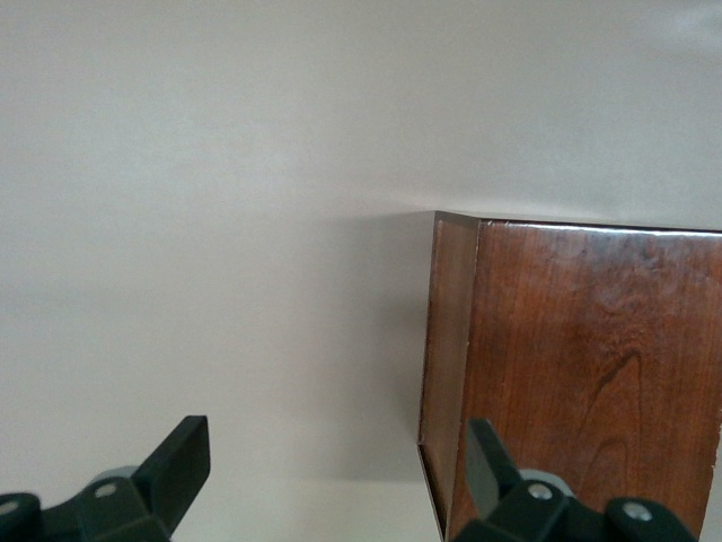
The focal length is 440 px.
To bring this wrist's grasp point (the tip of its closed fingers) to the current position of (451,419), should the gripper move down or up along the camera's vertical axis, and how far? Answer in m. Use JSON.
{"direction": "down", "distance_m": 0.084}

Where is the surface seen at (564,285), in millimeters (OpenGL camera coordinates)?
(179, -8, -391)

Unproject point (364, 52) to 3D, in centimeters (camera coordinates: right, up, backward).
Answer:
(0.1, 28.0, -54.6)

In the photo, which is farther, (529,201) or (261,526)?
(261,526)

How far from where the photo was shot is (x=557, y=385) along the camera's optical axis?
407 mm

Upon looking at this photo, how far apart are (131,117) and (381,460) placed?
581mm

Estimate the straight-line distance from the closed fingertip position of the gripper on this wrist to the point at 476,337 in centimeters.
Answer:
25.8

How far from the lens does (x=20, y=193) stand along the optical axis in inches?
22.25

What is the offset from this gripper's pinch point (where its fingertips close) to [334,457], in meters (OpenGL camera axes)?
(-0.034, -0.206, -0.480)

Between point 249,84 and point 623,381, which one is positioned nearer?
point 623,381

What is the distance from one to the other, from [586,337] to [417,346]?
0.26m

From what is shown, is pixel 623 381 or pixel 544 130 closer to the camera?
pixel 623 381

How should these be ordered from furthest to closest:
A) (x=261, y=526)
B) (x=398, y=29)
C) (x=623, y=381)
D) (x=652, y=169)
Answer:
(x=261, y=526)
(x=652, y=169)
(x=398, y=29)
(x=623, y=381)

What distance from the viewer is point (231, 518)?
65.7 centimetres

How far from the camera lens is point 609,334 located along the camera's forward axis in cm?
40.0

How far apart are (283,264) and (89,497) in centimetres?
49.6

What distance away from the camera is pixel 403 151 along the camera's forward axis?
1.867ft

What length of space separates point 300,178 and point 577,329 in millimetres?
372

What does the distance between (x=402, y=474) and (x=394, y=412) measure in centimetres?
10.2

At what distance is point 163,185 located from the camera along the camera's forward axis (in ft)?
1.87

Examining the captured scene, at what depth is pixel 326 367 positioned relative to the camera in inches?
24.35

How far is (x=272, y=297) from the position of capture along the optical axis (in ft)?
1.97

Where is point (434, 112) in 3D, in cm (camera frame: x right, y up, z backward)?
(9.1, 21.0, -56.1)

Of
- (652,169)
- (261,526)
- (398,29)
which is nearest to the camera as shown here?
(398,29)

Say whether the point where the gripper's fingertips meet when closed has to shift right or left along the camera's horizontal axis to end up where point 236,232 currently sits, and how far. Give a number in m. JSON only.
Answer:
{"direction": "left", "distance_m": 0.160}

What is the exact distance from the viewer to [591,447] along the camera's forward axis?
1.379 ft

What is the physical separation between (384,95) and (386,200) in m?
0.13
